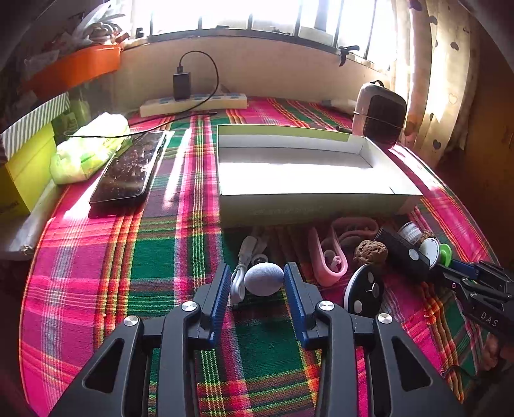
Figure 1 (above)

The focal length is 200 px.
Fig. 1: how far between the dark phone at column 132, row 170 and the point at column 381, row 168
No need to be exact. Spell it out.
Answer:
Thirty-five centimetres
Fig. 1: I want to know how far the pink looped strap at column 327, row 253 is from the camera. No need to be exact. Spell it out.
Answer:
Fourteen centimetres
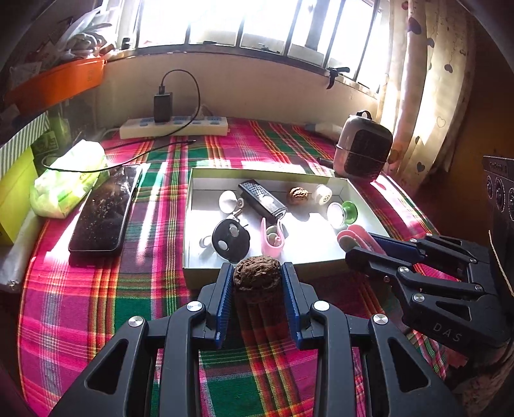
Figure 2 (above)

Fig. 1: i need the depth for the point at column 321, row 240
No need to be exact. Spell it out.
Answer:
Sixteen centimetres
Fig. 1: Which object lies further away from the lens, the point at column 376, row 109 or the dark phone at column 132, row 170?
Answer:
The point at column 376, row 109
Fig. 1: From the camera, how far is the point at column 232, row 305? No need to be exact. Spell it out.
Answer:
Twelve centimetres
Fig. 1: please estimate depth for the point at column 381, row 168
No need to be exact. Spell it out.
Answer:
Twenty-five centimetres
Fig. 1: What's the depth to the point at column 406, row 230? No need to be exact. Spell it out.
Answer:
Sixteen centimetres
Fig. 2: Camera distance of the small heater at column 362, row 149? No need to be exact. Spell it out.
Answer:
Thirty-three centimetres
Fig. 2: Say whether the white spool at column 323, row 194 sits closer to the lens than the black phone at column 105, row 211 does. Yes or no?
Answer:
No
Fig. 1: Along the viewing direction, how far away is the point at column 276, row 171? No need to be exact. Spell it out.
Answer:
Twenty-three centimetres
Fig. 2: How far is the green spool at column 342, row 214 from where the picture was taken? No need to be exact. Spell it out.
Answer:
Twenty-four centimetres
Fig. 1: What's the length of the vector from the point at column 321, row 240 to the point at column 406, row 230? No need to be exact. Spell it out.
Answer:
Ten centimetres
